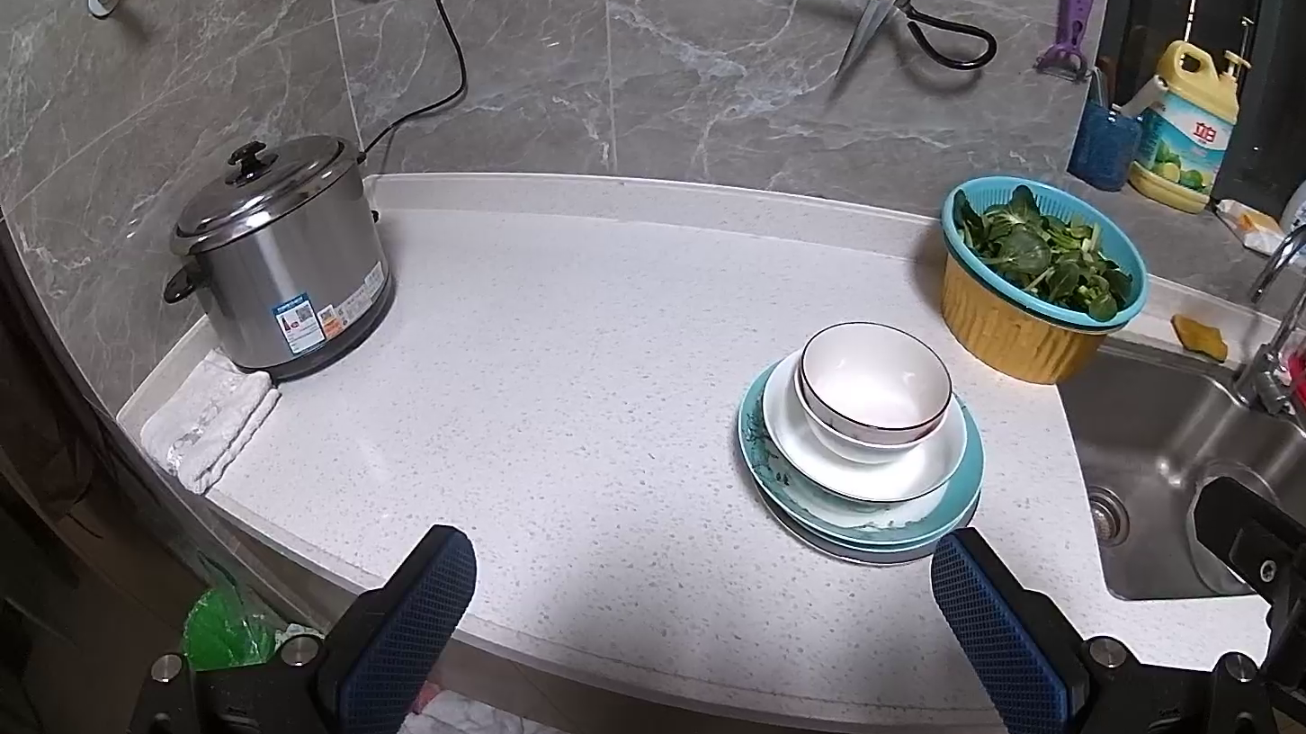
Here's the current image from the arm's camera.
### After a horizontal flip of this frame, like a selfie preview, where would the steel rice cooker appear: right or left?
Right.

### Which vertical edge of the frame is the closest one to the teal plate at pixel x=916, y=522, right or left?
Right.

